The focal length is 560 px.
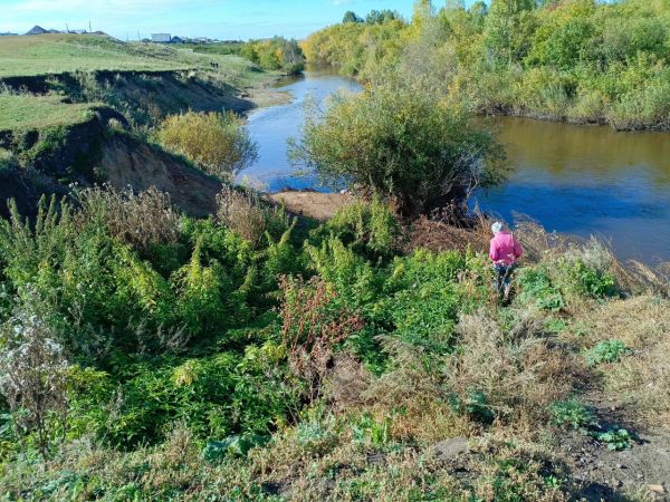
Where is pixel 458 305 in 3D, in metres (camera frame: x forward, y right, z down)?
(8.24, 1.80, 0.79)

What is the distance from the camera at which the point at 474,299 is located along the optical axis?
8.47 meters

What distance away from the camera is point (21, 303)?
7.07m

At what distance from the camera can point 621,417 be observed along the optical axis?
5.86 m

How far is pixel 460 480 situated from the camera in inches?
173

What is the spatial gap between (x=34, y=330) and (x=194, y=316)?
2.84 meters

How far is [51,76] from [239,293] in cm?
2267

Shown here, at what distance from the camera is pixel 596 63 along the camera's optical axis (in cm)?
3981

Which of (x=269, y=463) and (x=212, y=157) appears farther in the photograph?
(x=212, y=157)

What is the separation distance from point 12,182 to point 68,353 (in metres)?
6.48

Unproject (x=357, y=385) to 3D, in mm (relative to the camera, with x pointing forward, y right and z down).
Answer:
(6051, 246, 1445)

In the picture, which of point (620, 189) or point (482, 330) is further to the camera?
point (620, 189)

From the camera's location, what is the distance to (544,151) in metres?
29.2

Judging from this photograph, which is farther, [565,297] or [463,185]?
[463,185]

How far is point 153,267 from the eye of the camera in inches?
368

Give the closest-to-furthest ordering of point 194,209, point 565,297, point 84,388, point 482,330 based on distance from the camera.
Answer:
1. point 84,388
2. point 482,330
3. point 565,297
4. point 194,209

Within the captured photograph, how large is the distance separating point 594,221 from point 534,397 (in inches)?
582

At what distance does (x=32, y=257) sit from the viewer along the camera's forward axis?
805 cm

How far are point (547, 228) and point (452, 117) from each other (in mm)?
4873

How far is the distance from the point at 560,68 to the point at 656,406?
40.6 m

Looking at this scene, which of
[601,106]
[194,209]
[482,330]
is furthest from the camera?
[601,106]

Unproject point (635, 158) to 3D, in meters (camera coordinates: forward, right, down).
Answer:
(26.88, 14.35, -4.39)

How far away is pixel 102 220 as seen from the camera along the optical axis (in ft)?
31.5
